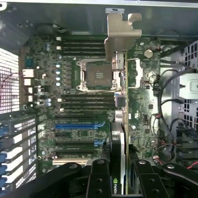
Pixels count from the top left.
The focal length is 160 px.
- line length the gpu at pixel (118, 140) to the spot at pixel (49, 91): 28.3 centimetres
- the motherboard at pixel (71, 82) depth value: 37.5 centimetres
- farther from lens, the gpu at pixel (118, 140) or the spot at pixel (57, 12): The spot at pixel (57, 12)
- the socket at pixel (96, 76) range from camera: 37.4 centimetres
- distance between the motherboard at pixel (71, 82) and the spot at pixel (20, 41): 12.6 centimetres
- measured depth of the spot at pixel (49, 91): 38.0 centimetres
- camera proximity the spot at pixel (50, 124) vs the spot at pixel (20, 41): The spot at pixel (20, 41)
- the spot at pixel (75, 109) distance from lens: 37.8 centimetres
